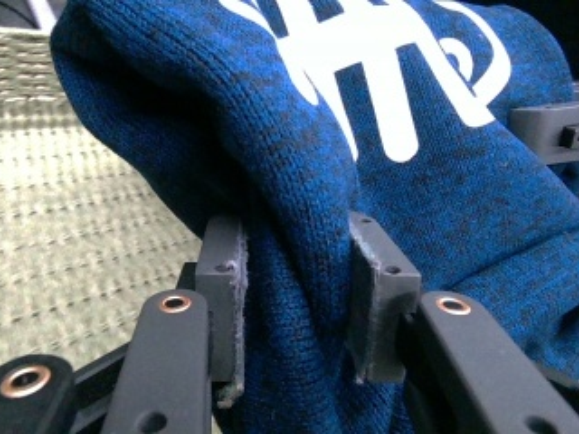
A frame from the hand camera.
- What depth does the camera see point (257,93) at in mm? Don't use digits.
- Seventy-six millimetres
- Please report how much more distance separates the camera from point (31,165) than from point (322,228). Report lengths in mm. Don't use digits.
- Two hundred five millimetres
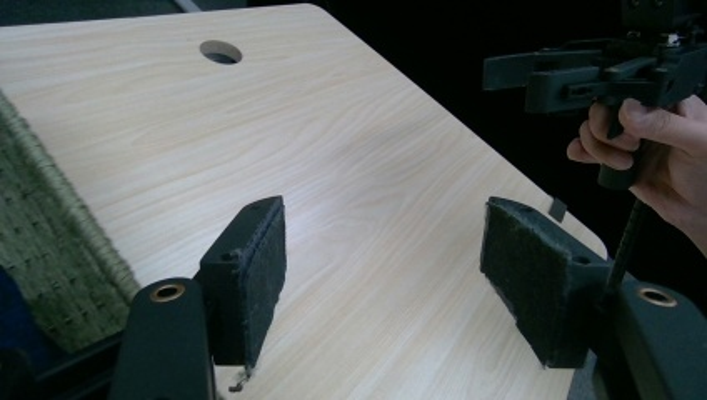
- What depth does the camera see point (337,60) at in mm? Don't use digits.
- Five hundred thirty millimetres
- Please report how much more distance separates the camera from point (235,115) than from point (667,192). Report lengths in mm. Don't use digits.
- One hundred one millimetres
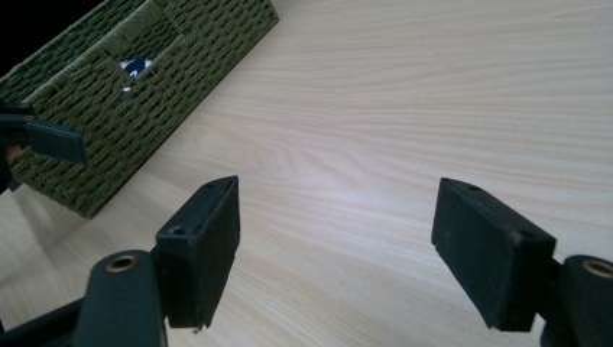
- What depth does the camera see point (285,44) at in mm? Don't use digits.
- Four hundred eighteen millimetres
